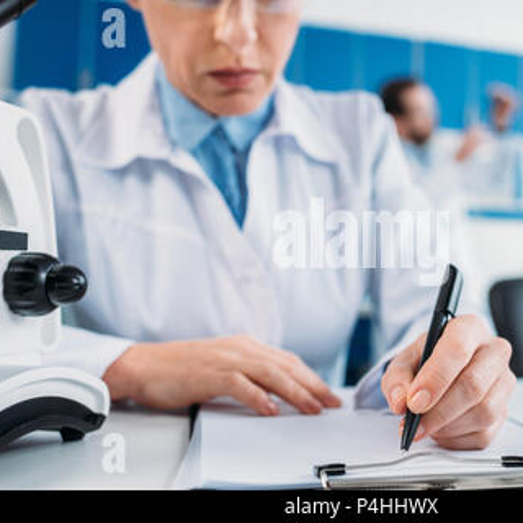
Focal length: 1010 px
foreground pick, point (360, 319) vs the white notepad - The white notepad.
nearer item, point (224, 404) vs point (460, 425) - Point (460, 425).
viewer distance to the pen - 60.8 cm.
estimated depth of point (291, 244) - 67.2 cm.
